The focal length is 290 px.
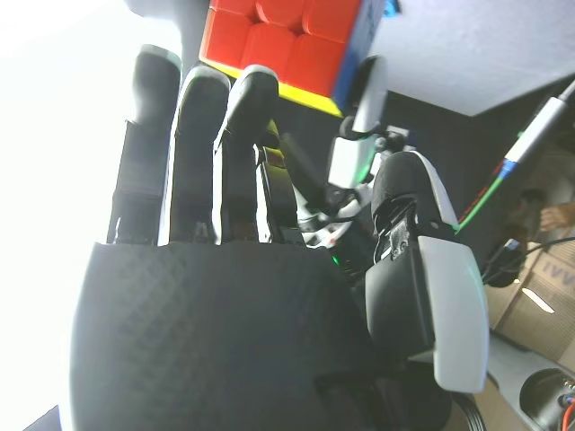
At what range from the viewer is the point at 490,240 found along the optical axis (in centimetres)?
87.4

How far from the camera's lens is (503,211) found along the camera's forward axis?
852 millimetres

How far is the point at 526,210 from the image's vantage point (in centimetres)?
107.1

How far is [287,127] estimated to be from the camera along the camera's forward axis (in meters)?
0.841
